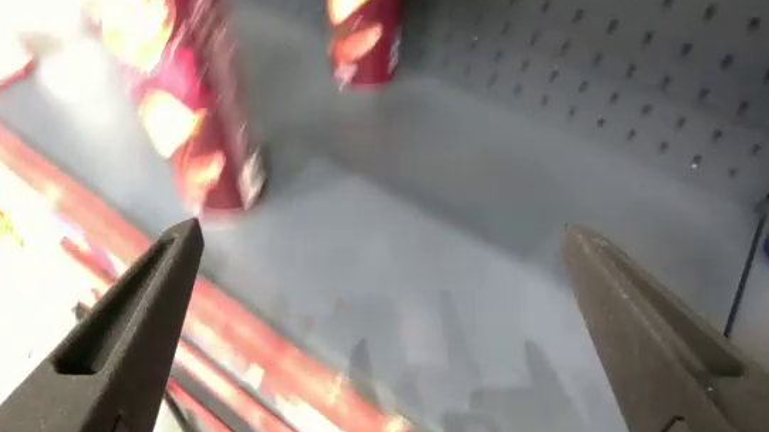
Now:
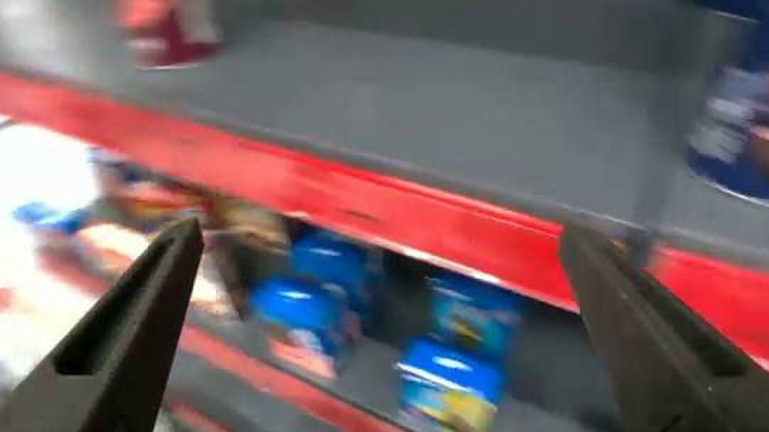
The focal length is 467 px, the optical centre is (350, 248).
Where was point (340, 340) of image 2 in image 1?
hidden
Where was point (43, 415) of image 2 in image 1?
on the gripper
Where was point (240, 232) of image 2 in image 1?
hidden
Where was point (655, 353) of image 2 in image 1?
on the gripper
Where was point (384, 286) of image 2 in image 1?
hidden
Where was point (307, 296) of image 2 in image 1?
hidden
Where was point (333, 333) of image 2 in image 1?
hidden
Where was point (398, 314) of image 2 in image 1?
hidden
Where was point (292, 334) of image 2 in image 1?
hidden
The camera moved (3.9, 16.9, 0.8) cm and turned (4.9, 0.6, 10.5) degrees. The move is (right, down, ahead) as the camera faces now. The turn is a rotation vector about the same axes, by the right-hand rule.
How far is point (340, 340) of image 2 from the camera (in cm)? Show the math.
Match in image 1: hidden, so can't triangulate
Depth by eye ≈ 57.6 cm
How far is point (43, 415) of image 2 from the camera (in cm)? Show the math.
Match in image 1: it moves with the camera, so can't triangulate
Depth by eye ≈ 6.8 cm
